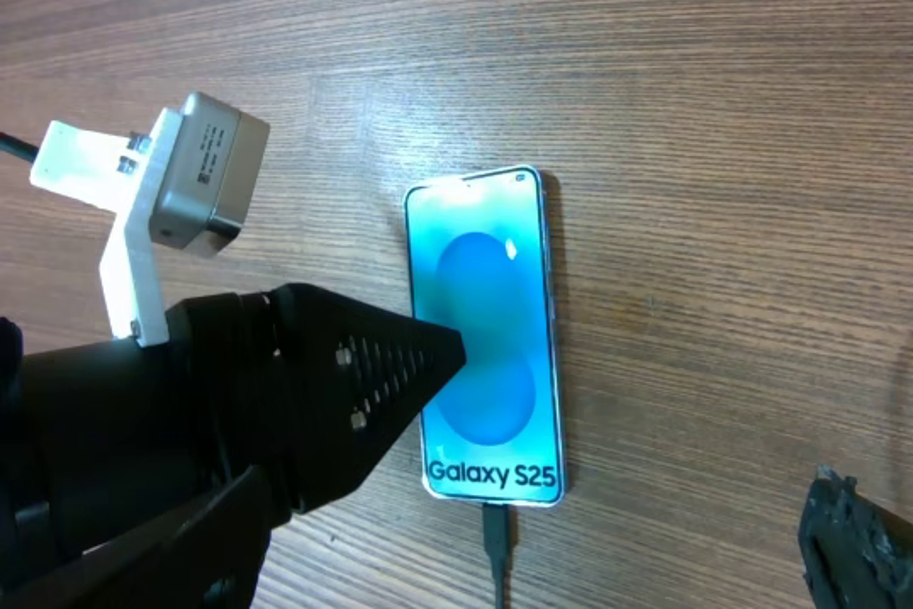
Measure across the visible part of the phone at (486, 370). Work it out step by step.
Real size ≈ 14.6 cm
Edge pixels: (473, 174), (495, 501)
Size in the image = √((495 - 473)² + (501 - 174)²) = 328 px
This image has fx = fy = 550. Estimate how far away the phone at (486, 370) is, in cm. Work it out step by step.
Distance = focal length · real size / size in the image = 550 · 14.6 / 328 = 24.5 cm
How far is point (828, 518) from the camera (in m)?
0.086
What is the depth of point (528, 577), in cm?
24.6
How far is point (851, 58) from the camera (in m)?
0.199
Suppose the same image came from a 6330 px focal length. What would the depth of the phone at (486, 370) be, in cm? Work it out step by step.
Distance = focal length · real size / size in the image = 6330 · 14.6 / 328 = 281.8 cm
